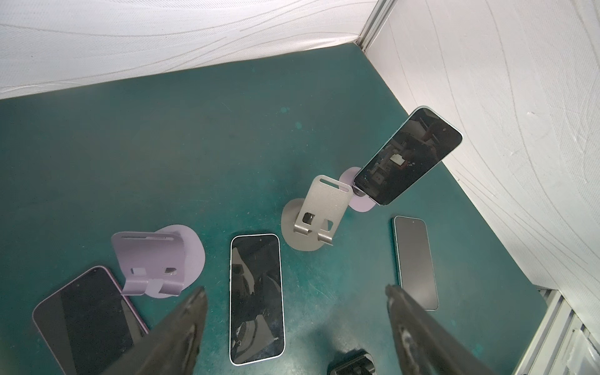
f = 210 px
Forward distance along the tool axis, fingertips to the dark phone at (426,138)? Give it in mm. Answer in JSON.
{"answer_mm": 208}

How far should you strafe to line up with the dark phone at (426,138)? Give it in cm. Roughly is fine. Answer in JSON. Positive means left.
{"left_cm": -17}

